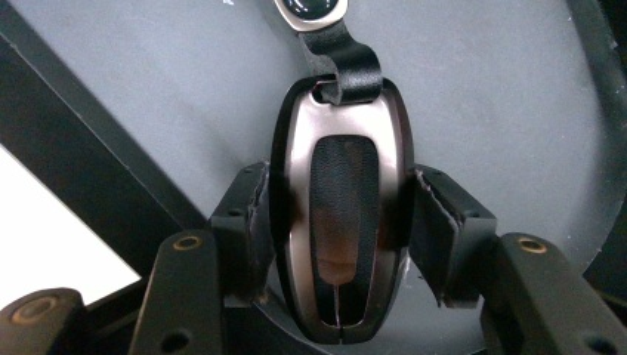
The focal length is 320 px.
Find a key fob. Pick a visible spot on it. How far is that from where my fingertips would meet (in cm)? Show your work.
Where the fingertips would meet: pixel (338, 196), depth ≈ 11.2 cm
Key fob: pixel (342, 145), depth ≈ 7.6 cm
Ahead = object depth - fingertip depth = 7.6 - 11.2 = -3.6 cm
Right of the fingertips ≈ -0.2 cm
Down from the fingertips ≈ -1.4 cm
Total distance = √(ahead² + right² + down²) = √((-3.6)² + (-0.2)² + (-1.4)²) = 3.9 cm
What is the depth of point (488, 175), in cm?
11.4
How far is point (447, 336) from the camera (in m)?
0.133
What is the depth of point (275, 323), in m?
0.121
